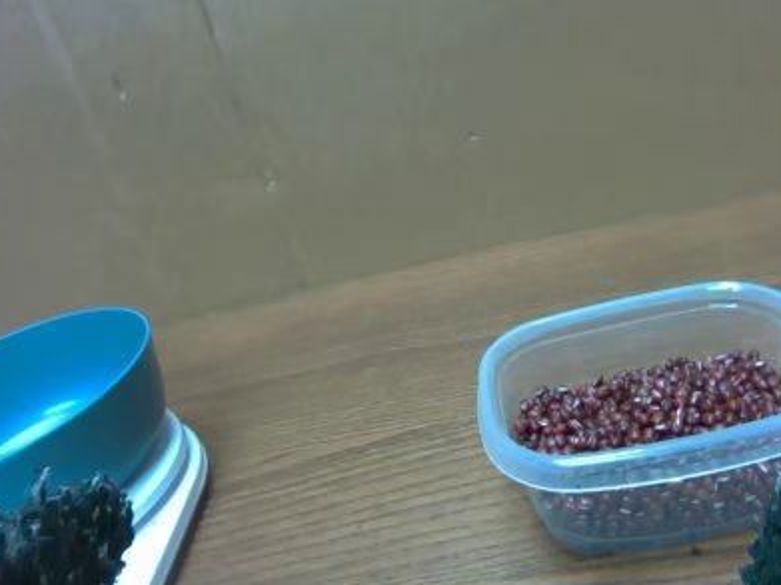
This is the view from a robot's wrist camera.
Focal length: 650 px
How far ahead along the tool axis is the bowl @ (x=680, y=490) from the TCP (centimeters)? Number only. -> 13.1
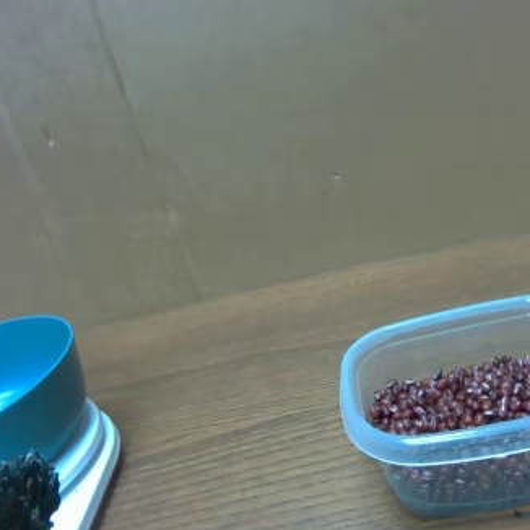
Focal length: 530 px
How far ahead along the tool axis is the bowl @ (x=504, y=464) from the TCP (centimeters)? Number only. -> 13.1
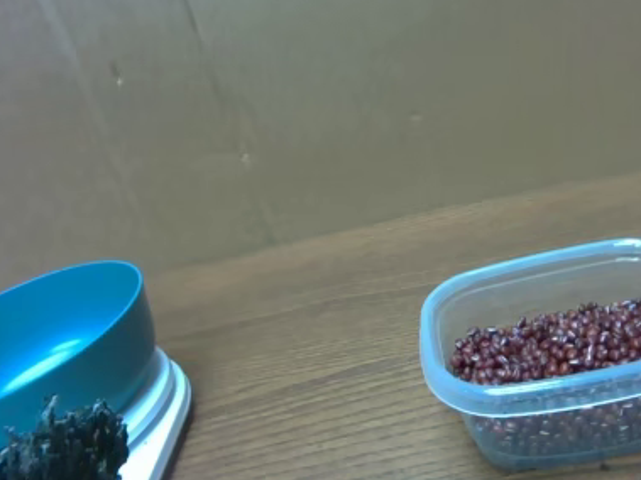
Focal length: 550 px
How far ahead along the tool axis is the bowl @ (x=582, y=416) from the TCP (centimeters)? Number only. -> 13.1
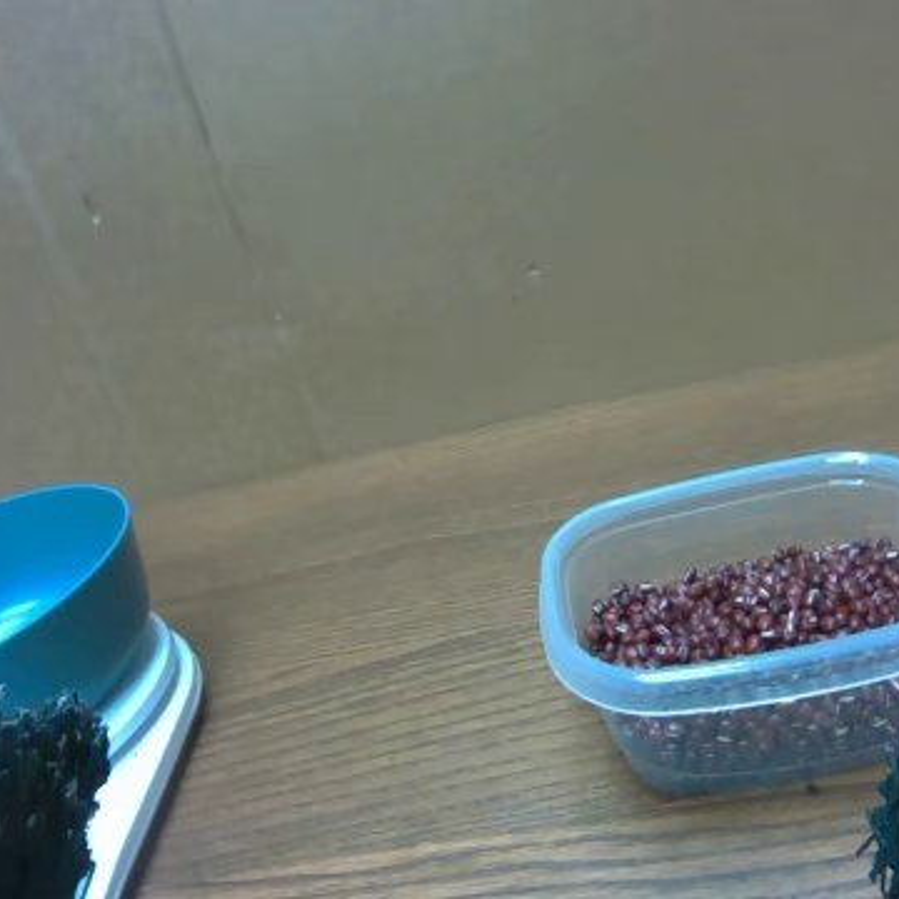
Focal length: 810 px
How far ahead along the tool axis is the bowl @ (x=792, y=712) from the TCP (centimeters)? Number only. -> 13.1
